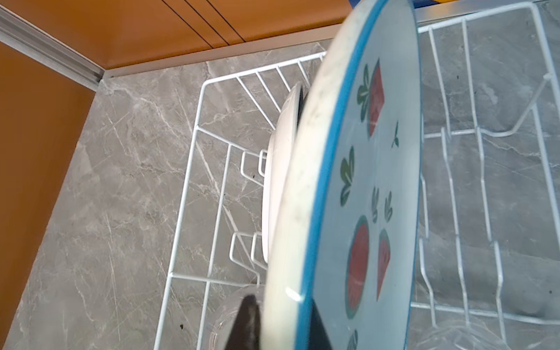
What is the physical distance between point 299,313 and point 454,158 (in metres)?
0.344

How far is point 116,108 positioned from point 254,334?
0.690 metres

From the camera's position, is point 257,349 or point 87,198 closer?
point 257,349

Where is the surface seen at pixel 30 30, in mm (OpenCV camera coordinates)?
(-487, -263, 646)

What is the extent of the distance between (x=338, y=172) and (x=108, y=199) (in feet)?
1.941

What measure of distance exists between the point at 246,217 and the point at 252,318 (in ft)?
1.254

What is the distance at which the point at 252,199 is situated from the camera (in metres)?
0.470

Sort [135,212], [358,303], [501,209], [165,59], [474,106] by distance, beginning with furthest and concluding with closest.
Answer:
[165,59] → [135,212] → [474,106] → [501,209] → [358,303]

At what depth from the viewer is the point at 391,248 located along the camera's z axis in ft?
0.594

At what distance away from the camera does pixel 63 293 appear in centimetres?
59.9

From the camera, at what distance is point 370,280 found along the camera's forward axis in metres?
0.158

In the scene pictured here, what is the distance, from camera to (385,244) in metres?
0.172

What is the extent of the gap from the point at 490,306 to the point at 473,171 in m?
0.112

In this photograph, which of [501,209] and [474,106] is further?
[474,106]

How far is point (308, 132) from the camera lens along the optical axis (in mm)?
76

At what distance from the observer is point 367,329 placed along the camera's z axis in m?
0.159

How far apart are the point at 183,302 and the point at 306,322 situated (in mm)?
443

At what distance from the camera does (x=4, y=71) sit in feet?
2.101

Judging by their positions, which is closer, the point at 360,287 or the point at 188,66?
the point at 360,287

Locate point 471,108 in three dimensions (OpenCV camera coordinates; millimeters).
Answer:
(203, -67, 367)

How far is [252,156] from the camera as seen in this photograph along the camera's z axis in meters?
0.488

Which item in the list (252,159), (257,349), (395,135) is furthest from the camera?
(252,159)

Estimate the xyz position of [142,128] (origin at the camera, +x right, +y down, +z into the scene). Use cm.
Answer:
(-24.5, -8.1, 62.2)
